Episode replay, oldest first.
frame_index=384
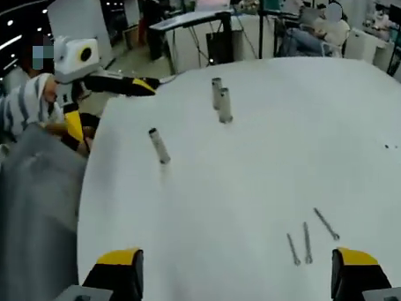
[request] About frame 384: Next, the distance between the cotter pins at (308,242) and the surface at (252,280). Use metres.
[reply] Close to 0.079 m.
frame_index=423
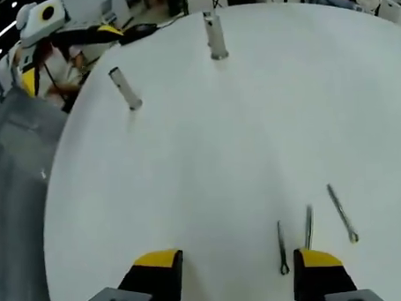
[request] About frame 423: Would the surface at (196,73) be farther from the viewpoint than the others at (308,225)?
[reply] yes
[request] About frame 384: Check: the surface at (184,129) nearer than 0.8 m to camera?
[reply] yes
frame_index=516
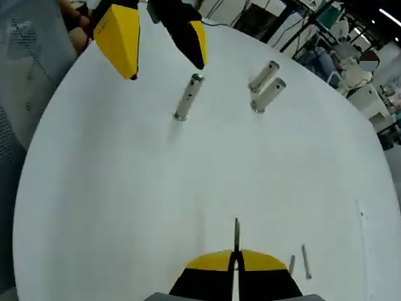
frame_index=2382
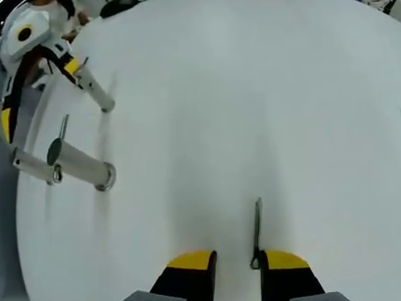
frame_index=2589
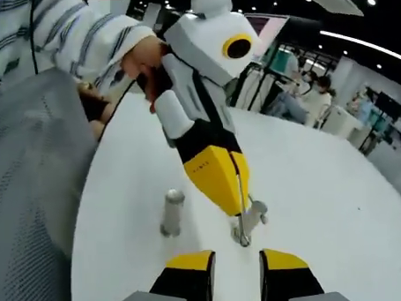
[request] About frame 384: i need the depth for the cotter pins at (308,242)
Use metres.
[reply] I'd estimate 0.168 m.
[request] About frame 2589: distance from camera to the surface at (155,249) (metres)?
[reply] Around 0.190 m.
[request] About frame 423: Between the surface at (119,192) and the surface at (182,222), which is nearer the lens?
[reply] I'd say the surface at (182,222).
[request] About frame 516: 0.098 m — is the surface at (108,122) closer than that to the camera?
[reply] no
